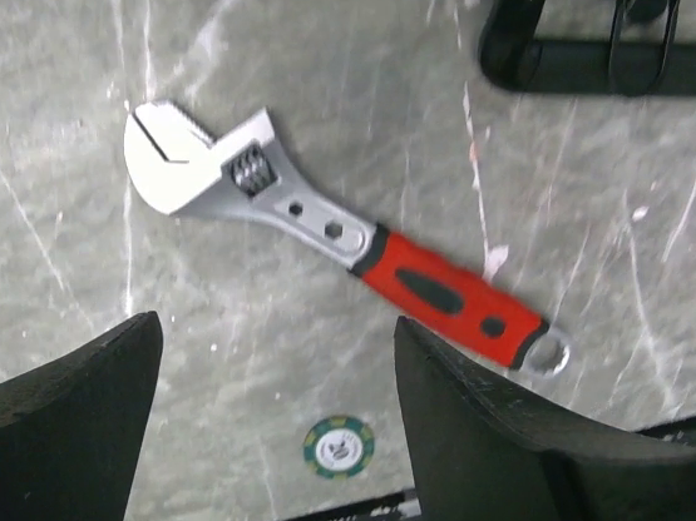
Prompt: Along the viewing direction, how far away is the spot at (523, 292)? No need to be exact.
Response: That's 12 in.

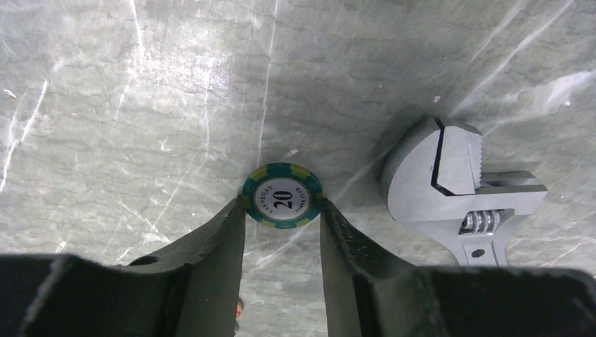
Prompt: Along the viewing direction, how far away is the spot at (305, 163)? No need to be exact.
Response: That's 5 in.

